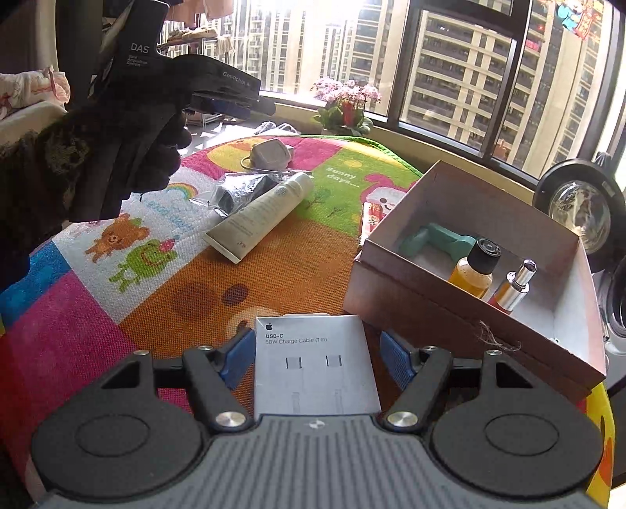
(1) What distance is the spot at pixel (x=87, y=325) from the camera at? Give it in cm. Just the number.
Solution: 17.7
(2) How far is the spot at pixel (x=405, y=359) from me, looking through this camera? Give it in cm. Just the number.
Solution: 9.7
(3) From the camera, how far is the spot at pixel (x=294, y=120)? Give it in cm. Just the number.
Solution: 203.1
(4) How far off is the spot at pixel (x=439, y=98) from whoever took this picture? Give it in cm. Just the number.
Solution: 158.7
